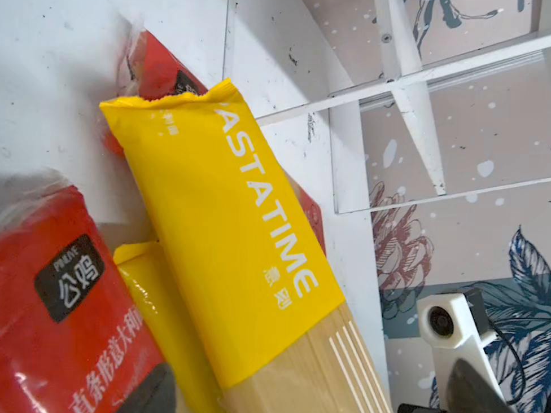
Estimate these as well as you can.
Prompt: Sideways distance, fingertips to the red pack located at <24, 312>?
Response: Roughly 9.9 cm left.

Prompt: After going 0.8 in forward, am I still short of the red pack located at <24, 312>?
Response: Yes.

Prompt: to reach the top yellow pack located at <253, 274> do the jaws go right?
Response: No.

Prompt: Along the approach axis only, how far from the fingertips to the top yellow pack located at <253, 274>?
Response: The top yellow pack located at <253, 274>: 9.5 cm.

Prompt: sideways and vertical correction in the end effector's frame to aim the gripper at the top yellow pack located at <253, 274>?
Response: Go 2.8 cm left and 5.5 cm down.

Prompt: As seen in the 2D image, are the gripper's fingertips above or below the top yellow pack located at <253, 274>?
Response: In the 2D image, the gripper's fingertips are below the top yellow pack located at <253, 274>.

